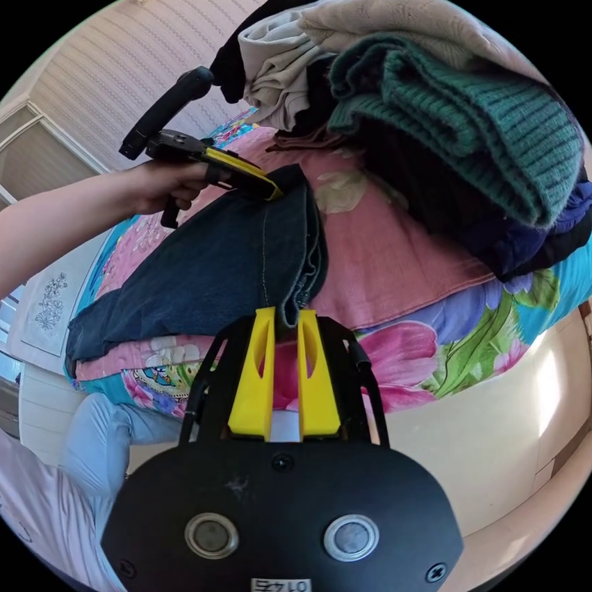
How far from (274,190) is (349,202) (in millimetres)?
95

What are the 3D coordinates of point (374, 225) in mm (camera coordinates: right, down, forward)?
(81, -72, 184)

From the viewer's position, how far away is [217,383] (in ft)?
0.225

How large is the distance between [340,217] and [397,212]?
0.063 meters

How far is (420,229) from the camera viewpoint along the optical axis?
0.526 feet

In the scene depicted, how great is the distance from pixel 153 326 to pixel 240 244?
181mm

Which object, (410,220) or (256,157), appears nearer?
(410,220)

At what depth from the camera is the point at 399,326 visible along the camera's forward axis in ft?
0.493

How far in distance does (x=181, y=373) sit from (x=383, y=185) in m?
0.365

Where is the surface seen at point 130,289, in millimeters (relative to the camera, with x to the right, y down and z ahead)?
(-386, -23, 357)

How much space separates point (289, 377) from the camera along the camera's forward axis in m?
0.168

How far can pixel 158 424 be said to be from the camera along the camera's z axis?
52.7cm

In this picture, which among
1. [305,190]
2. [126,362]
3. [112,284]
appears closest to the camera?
[305,190]

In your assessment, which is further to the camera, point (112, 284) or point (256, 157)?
point (112, 284)

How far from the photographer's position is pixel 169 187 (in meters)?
0.179

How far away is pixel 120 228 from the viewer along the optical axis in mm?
1156

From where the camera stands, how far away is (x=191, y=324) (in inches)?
8.46

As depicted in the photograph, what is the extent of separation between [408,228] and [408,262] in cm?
3.8

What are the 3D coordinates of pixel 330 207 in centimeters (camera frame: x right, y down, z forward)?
(4.2, -10.7, 22.1)

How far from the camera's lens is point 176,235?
1.060ft

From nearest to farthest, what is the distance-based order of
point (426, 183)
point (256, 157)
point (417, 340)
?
point (426, 183), point (417, 340), point (256, 157)

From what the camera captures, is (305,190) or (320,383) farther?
(305,190)

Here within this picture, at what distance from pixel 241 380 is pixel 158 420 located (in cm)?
81.9
